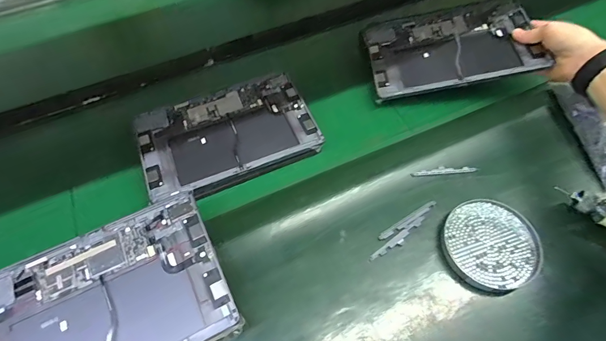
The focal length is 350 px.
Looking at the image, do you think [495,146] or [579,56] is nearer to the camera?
[579,56]

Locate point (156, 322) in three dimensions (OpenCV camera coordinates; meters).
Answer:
(-0.149, 0.155, 0.360)

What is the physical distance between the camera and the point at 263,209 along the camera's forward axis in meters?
0.483

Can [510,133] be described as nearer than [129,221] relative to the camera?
No

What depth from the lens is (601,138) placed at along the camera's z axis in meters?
0.503

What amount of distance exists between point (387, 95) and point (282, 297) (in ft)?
1.103

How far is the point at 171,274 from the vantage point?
1.266ft

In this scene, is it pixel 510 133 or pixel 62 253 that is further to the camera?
pixel 510 133

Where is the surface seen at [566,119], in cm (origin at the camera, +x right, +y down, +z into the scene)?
(40.2, -7.7, 54.1)

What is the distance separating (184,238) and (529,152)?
50.8 centimetres

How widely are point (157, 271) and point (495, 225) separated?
417 mm

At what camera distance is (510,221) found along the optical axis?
1.505 ft

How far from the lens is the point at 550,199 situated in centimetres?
48.6

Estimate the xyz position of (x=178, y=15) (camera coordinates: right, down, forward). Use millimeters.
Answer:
(-371, -465, 1060)

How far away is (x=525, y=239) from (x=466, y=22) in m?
0.363

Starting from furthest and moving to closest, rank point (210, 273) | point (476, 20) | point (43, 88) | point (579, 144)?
point (43, 88) > point (476, 20) > point (579, 144) > point (210, 273)

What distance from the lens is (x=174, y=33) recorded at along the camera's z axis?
3.585 feet

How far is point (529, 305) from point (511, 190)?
0.553ft

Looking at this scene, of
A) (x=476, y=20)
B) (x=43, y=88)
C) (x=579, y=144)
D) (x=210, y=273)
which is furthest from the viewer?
(x=43, y=88)

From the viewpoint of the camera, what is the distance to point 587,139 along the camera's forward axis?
1.696ft

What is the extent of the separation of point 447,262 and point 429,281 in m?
0.033

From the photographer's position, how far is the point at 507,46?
21.70 inches

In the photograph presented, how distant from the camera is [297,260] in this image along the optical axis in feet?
1.472
